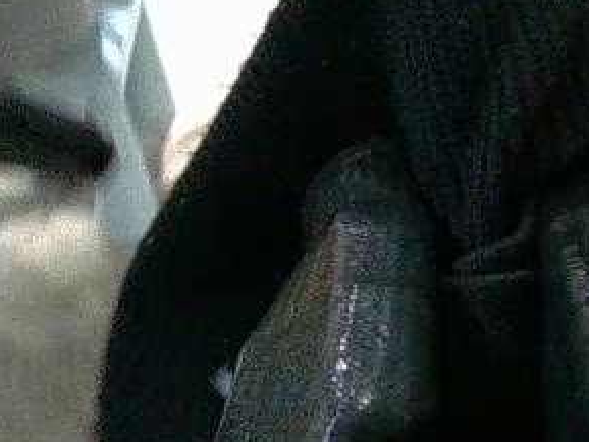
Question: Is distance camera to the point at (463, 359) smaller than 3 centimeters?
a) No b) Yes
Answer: a)

